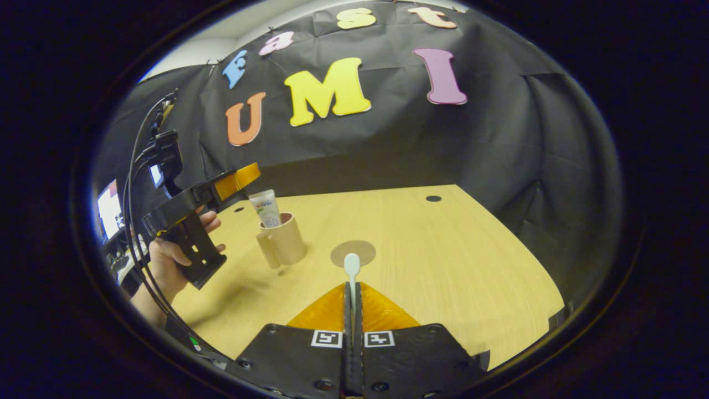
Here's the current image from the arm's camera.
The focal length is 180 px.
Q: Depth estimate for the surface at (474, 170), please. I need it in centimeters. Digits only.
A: 60.0
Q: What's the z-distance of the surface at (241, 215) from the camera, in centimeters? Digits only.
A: 67.2
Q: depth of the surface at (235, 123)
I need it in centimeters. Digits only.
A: 73.0
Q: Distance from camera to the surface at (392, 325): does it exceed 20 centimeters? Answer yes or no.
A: No
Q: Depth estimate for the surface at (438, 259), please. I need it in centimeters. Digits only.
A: 28.7
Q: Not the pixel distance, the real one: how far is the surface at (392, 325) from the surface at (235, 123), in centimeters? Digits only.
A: 113.6
